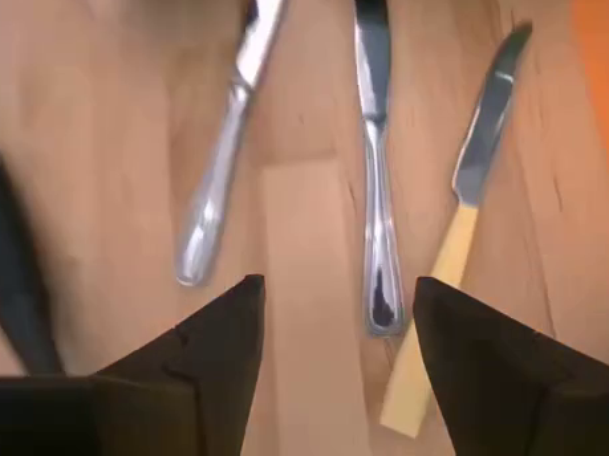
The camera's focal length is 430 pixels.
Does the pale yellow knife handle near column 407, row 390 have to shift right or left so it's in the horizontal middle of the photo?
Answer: Left
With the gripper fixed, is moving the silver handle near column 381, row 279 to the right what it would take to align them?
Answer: No
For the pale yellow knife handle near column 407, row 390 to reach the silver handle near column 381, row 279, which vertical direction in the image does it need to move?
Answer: Up
